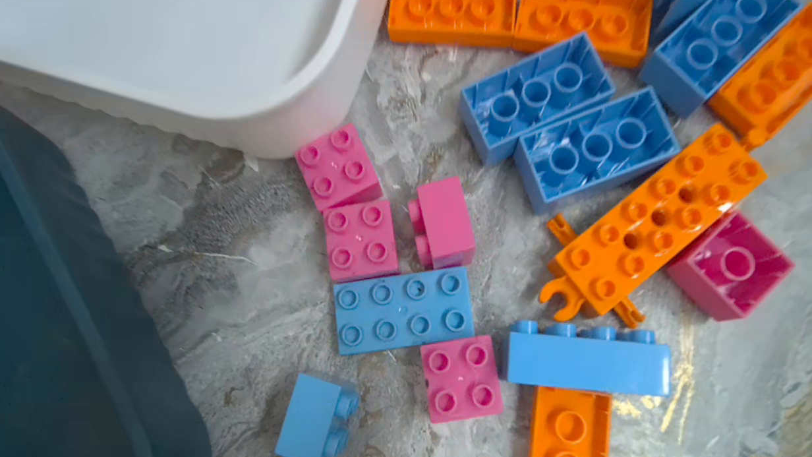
The small blue studded plastic brick at (407, 310) lies at roughly 0.208 m from the camera.
The pink lego at (732, 266) lies at roughly 0.196 m from the camera.
In the real world, the longest dimension of the small blue studded plastic brick at (407, 310) is about 0.064 m.
